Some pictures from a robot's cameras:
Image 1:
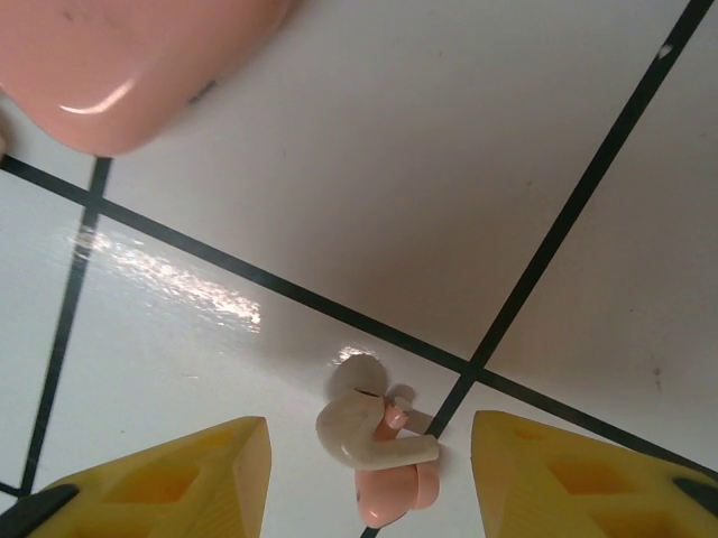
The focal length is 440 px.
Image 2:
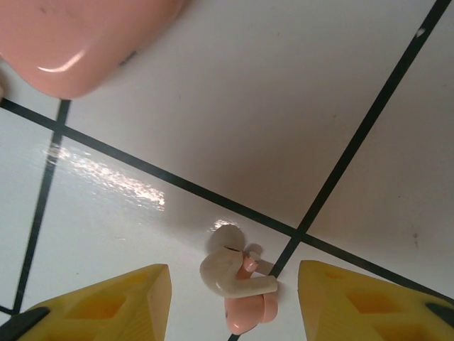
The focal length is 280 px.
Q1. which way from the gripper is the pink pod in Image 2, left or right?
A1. left

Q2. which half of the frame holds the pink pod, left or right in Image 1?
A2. left

